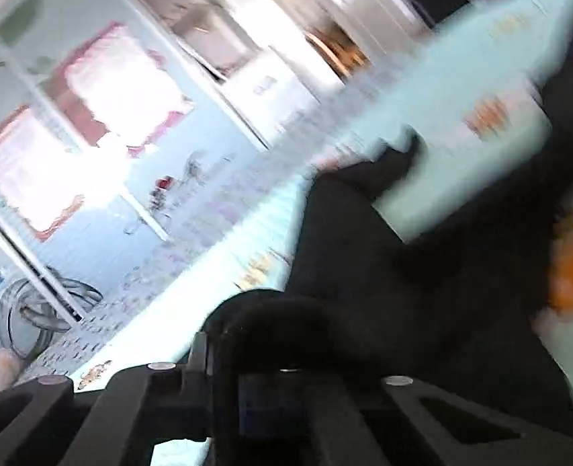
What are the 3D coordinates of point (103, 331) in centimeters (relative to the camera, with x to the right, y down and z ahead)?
(-43.9, 24.0, 114.2)

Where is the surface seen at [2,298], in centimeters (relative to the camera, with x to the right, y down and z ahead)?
(-156.2, 37.2, 244.8)

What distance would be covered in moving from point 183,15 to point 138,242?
4.840 feet

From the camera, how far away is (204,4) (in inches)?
121.07

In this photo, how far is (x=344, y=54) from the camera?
154.42 inches

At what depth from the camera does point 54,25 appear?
93.61 inches

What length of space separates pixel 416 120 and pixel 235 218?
51.6 centimetres

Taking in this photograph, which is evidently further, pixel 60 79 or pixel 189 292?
pixel 60 79

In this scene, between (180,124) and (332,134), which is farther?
(180,124)

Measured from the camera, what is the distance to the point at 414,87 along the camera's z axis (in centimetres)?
86.2

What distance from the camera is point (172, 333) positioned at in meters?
0.693

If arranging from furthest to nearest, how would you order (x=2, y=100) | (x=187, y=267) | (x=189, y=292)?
(x=2, y=100), (x=187, y=267), (x=189, y=292)

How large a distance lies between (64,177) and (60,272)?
0.522m

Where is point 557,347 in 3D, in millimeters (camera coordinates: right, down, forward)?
(129, 53, 207)

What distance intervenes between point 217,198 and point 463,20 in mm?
973

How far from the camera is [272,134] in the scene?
274.7 centimetres

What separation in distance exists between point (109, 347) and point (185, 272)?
8.42 inches

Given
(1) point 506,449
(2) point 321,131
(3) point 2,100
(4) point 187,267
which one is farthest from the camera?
(3) point 2,100

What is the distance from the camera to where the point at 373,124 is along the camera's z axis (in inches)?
34.37

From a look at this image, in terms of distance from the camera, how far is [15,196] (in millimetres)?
2433

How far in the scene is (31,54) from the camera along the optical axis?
2.365 metres

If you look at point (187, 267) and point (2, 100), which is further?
point (2, 100)

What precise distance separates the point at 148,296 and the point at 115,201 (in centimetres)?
165.6
